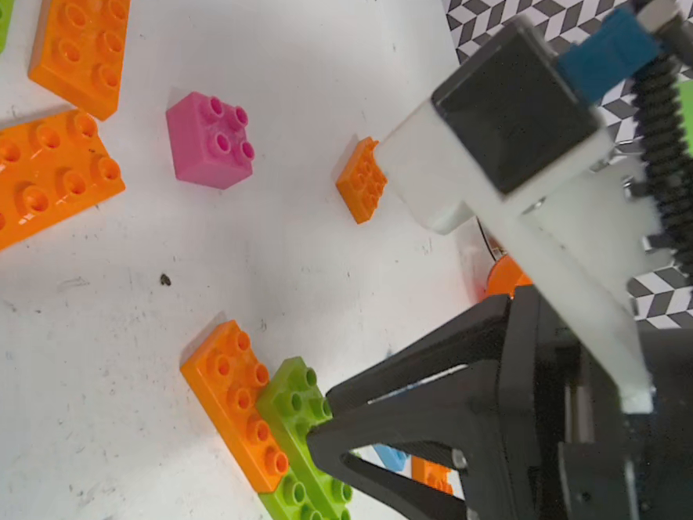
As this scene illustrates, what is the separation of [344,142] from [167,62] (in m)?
0.16

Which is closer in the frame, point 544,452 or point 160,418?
point 544,452

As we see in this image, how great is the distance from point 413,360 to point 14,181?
150mm

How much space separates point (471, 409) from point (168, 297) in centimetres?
11.9

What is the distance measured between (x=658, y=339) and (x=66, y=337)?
7.00 inches

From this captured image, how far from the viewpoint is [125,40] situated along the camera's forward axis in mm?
221

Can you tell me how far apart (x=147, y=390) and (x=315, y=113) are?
0.22m

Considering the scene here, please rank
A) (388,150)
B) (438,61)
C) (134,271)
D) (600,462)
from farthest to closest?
(438,61), (134,271), (388,150), (600,462)

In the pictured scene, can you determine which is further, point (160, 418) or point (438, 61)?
point (438, 61)

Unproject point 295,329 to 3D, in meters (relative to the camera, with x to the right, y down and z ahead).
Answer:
(-0.028, 0.035, 0.277)

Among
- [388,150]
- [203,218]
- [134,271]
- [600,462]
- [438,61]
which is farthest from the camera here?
[438,61]

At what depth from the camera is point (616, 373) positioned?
0.477ft

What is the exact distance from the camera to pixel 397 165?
0.15m

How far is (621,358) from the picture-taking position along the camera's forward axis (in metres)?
0.14

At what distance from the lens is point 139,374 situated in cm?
18.5

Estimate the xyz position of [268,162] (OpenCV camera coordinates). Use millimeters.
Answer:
(-45, -51, 293)

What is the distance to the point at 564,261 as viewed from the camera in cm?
15.1

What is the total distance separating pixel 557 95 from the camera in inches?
5.36

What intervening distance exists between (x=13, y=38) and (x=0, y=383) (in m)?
0.12

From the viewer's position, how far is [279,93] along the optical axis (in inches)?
12.69

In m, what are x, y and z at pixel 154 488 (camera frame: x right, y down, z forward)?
(-0.069, 0.077, 0.179)

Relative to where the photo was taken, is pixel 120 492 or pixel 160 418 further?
pixel 160 418

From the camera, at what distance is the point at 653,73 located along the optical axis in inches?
5.58
